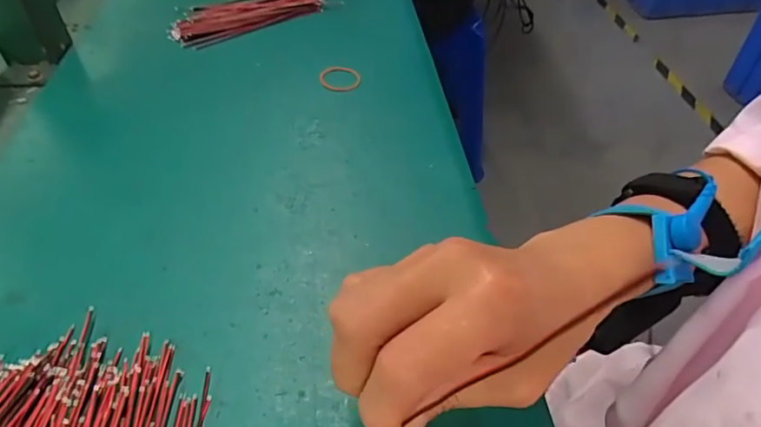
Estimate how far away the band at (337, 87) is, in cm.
41.3
